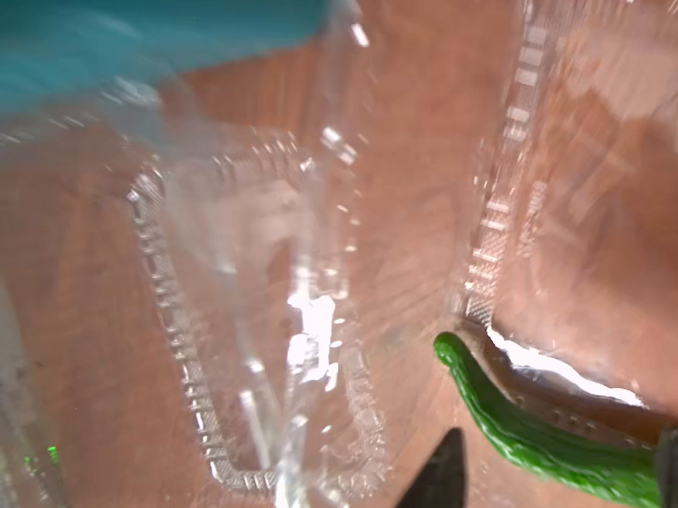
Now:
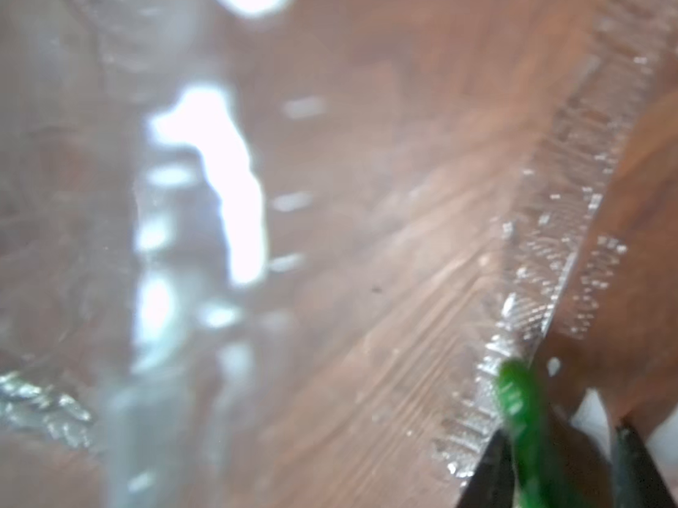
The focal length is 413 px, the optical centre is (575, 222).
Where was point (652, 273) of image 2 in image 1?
[616, 276]
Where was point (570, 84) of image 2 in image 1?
[544, 182]
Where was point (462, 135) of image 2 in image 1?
[494, 224]
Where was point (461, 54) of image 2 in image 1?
[486, 182]
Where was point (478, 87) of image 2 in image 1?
[498, 196]
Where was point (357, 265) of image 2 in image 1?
[446, 317]
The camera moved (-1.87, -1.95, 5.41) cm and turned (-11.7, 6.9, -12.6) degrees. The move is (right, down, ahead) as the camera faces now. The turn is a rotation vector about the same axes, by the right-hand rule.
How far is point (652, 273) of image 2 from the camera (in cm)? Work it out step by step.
In image 1: (616, 276)
Lens distortion: small
Corrected for the turn = (616, 276) rotated by (11.7, -6.9, 12.6) degrees = (563, 194)
Shift in x = 563 − 652 = -89 px
Pixels from centre = 563 − 575 = -12 px
Depth = (focal length × move right − pixels from centre × move ahead) ÷ shift = (413 × (-1.87) − (-12) × 5.41) ÷ (-89) = (-772.31 − (-64.92)) ÷ (-89) = -707.39 ÷ (-89) = 7.9 cm
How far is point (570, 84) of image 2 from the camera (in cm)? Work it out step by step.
In image 1: (544, 182)
Lens distortion: small, but non-square pixels can throw off triangulation
Depth ≈ 7.2 cm
